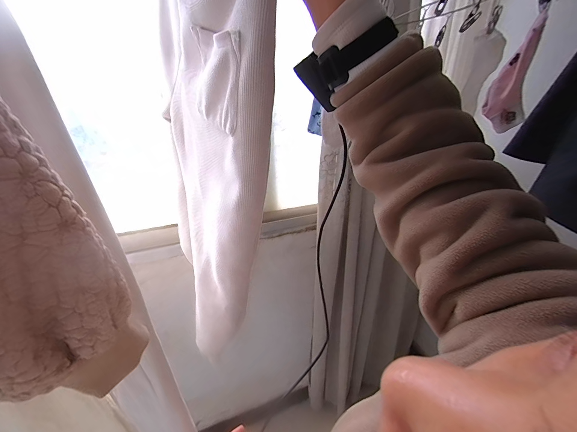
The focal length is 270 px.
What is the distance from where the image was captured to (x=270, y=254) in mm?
979

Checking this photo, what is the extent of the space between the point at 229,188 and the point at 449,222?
0.977 ft

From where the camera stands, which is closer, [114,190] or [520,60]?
[520,60]

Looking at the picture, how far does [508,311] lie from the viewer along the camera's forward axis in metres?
0.183

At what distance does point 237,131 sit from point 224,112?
0.033 metres

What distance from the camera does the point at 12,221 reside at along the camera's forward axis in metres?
0.151

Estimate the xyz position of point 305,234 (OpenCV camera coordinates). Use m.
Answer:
(0.062, 0.068, 0.985)

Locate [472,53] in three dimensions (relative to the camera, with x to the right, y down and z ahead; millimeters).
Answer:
(395, -349, 567)

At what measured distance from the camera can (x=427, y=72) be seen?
0.251 metres

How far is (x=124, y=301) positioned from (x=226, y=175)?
0.228 m

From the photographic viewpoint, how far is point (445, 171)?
0.752 ft

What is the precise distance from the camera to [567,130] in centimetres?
35.4

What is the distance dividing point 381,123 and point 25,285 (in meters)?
0.308

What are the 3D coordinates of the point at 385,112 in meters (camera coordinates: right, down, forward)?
(0.093, -0.101, 0.257)

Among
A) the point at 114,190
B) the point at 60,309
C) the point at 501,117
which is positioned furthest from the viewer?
the point at 114,190

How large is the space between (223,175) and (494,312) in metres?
0.362

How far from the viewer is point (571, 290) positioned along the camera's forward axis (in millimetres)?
170

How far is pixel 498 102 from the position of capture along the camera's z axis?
1.677ft

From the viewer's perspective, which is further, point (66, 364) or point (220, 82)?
point (220, 82)

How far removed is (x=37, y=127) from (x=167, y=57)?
0.338 m

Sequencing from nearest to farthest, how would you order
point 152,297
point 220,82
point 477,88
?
point 220,82, point 477,88, point 152,297

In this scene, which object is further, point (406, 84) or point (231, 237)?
point (231, 237)

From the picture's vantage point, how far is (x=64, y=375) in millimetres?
209
